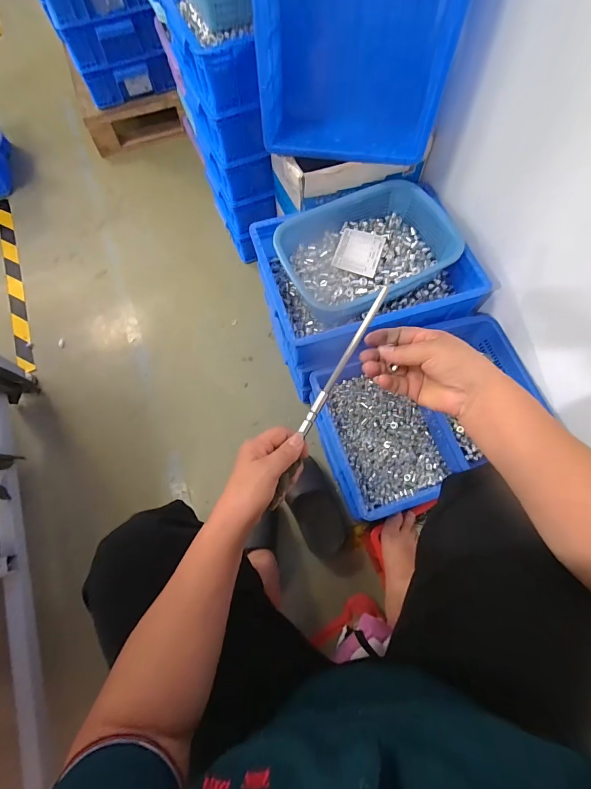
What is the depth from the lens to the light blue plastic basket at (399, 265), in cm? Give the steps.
Edge pixels: (292, 286), (443, 210)
Physical size across the view ≈ 35.5 cm
Size in pixels = √((443 - 292)² + (286 - 210)²) = 169 px
Focal length ≈ 350 px
Depth = focal length × physical size / size in pixels = 350 × 35.5 / 169 = 73.5 cm
